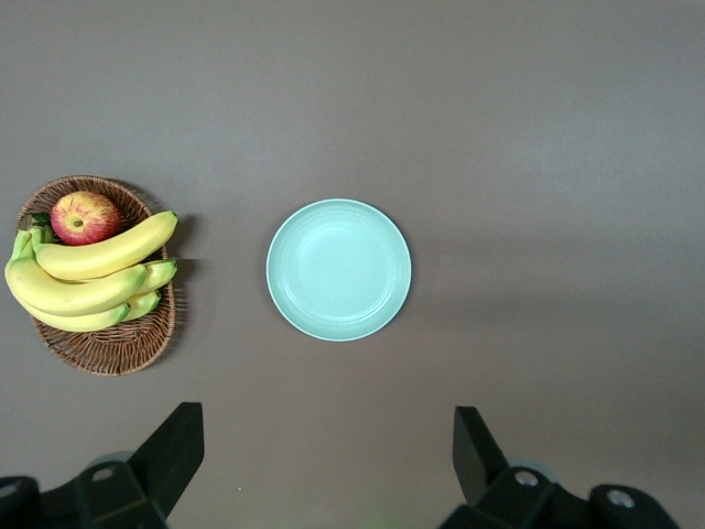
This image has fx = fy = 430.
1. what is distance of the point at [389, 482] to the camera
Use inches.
26.4
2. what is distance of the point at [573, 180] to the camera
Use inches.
23.2
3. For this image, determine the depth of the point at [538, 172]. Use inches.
23.1
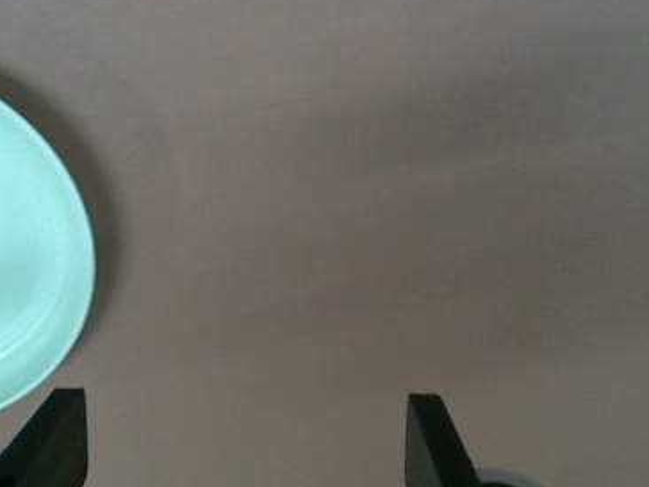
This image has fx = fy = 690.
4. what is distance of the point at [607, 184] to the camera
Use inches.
15.8
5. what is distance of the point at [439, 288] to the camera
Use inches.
16.1
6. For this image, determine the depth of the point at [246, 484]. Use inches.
17.5
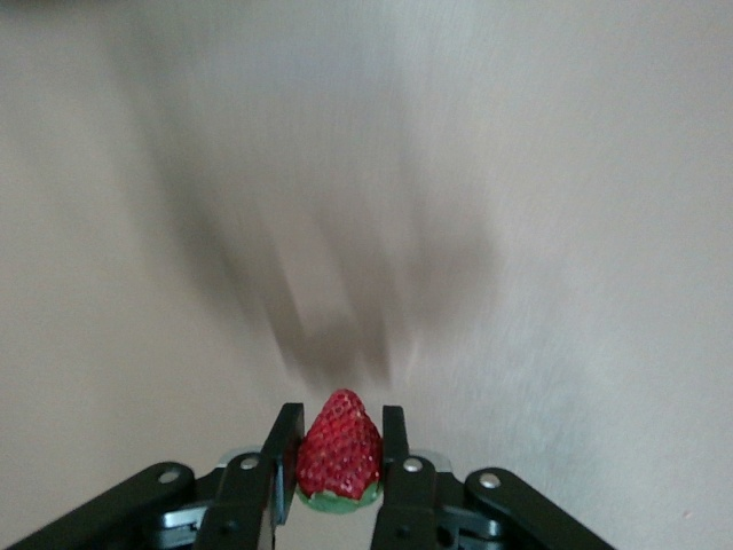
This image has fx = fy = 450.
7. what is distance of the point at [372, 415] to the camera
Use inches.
7.3
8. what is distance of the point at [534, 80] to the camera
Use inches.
5.8
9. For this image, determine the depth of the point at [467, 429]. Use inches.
7.2
